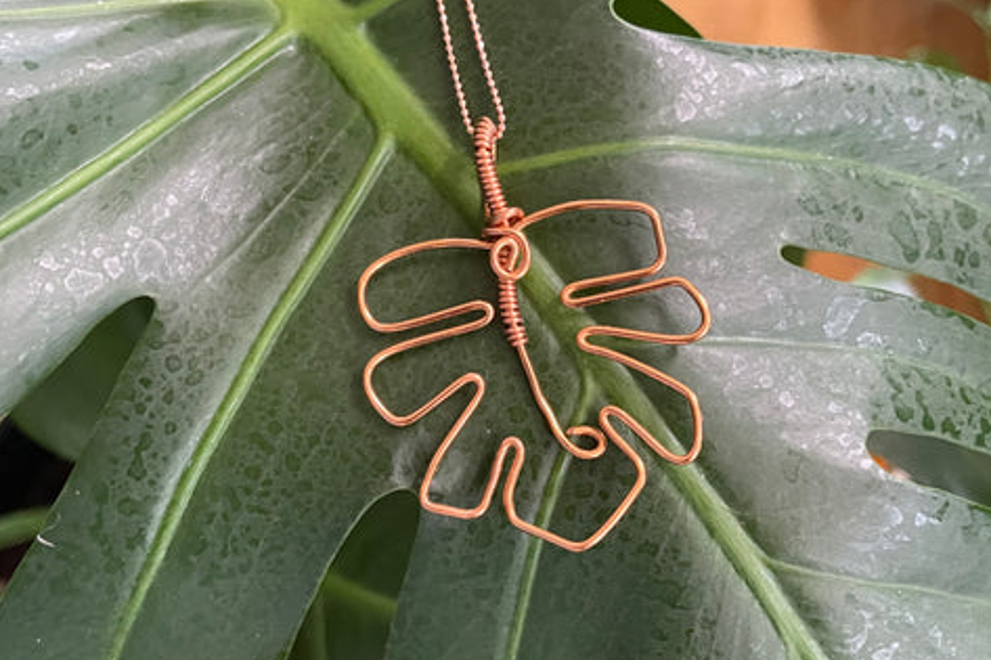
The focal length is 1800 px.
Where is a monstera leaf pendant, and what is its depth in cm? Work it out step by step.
Pixel: (514, 330)
Endpoints: (476, 128), (606, 535)
Apparent size = sqrt((606 - 476)**2 + (535 - 128)**2) = 427 px
True size ~ 6.5 cm
Distance = focal length * true size / apparent size = 1800 * 6.5 / 427 = 27.4 cm
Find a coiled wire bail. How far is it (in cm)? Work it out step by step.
Pixel: (501, 233)
Endpoints: (482, 116), (520, 346)
Apparent size = sqrt((520 - 482)**2 + (346 - 116)**2) = 233 px
True size ~ 3.5 cm
Distance = focal length * true size / apparent size = 1800 * 3.5 / 233 = 27.0 cm
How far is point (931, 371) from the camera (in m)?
0.274
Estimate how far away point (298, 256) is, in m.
0.274
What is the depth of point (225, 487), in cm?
26.5
